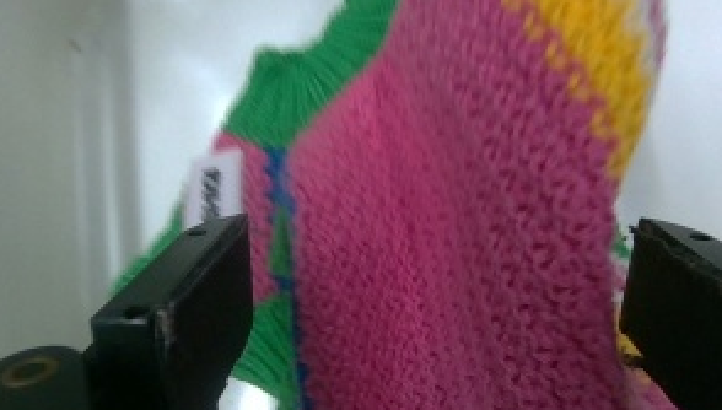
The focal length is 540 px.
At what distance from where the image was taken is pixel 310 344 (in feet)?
0.393

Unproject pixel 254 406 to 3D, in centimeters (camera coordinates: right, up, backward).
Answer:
(-3.0, -5.7, -14.9)

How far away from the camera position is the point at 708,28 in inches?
6.22

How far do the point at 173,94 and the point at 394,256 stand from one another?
107 millimetres

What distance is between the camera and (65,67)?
6.59 inches

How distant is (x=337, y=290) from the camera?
115mm

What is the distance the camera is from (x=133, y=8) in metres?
0.178

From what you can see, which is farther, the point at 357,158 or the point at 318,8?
the point at 318,8

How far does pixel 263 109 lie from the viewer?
15.0 centimetres

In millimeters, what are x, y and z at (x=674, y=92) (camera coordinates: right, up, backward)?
(93, 34, -156)

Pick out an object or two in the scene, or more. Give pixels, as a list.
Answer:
- cloth (455, 254)

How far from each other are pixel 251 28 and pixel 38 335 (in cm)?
10.9

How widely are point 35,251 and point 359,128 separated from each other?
9.5 centimetres

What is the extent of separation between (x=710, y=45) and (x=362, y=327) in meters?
0.136

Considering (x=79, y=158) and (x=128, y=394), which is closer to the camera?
(x=128, y=394)

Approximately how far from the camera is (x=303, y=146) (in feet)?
0.451

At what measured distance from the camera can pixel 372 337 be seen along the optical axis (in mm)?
111

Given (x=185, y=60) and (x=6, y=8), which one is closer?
(x=6, y=8)
